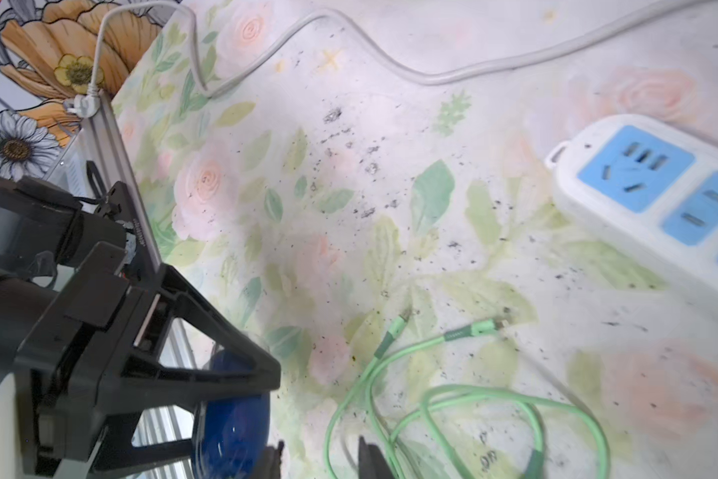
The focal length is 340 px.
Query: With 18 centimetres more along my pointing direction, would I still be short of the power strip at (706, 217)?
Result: No.
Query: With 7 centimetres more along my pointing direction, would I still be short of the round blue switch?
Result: No.
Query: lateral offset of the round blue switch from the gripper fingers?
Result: Left 4.5 centimetres.
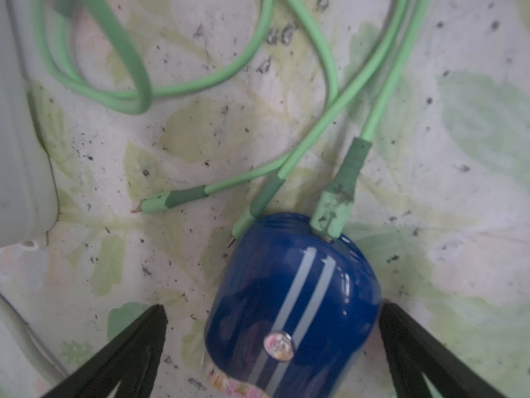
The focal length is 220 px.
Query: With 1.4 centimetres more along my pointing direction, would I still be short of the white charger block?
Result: Yes.
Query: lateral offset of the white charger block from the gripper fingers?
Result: Left 12.5 centimetres.
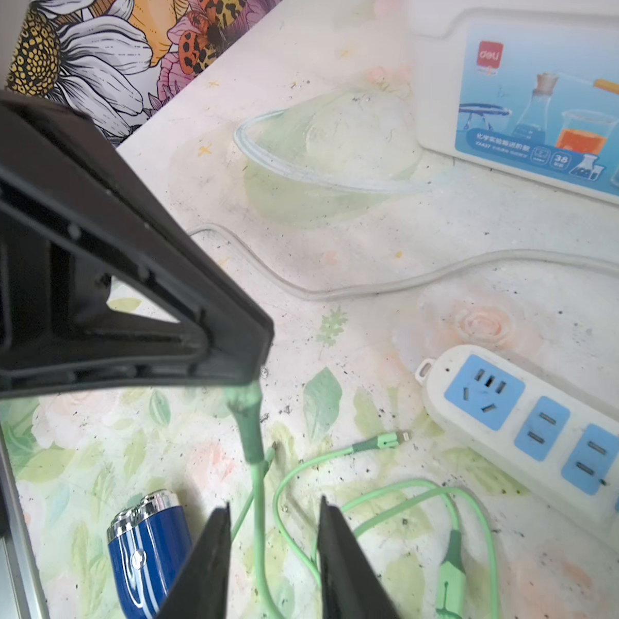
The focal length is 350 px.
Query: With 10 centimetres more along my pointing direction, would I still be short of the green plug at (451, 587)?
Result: No.
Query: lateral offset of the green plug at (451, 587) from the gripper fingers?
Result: Right 10.3 centimetres.
